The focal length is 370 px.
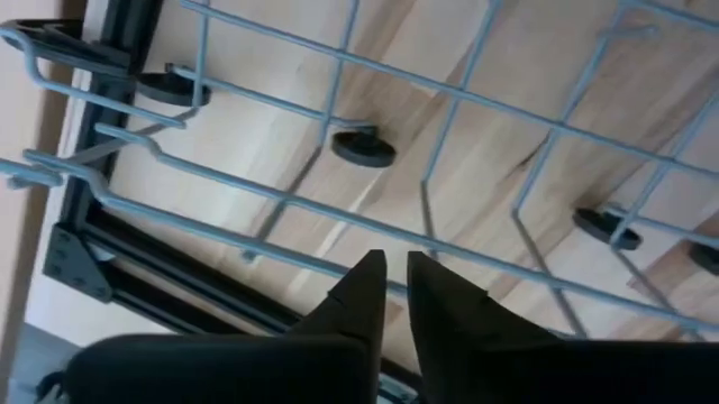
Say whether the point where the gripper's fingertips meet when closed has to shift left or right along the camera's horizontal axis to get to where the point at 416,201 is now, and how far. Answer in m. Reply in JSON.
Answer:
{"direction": "right", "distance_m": 0.031}

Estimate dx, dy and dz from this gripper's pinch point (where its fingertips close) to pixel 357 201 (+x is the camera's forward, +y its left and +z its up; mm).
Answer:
(177, 14, 22)

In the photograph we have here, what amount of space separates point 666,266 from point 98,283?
47.6cm

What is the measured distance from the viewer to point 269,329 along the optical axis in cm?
32.6

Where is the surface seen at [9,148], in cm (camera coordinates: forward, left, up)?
(31.1, 30.6, 4.9)

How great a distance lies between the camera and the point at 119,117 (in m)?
0.26

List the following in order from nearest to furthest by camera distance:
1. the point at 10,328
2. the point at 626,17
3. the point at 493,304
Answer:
the point at 493,304 → the point at 626,17 → the point at 10,328

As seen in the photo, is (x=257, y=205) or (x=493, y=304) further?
(x=257, y=205)

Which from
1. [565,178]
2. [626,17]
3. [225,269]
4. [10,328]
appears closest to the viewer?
[626,17]

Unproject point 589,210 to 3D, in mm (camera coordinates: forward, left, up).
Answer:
(270, -169, -4)

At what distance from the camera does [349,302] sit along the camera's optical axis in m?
0.07

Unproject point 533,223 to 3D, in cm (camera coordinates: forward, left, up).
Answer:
(28.0, -13.1, -1.4)

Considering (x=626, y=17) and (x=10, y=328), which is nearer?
(x=626, y=17)

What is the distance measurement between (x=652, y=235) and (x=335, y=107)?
258 millimetres

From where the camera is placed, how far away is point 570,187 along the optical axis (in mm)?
264

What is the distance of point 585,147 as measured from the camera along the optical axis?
25.1 cm

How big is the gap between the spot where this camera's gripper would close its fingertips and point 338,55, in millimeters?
166

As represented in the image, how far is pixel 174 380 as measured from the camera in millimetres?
35

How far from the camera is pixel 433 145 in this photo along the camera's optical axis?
0.856ft

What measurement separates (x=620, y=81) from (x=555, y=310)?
190mm

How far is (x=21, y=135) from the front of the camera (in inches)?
12.05

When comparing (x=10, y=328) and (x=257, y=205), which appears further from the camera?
(x=10, y=328)

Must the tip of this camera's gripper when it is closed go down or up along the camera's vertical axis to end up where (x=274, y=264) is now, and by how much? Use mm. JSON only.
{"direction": "down", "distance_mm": 33}

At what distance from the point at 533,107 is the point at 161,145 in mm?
274

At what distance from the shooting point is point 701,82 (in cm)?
22.6

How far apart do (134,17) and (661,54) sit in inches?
12.92

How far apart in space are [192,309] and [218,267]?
57mm
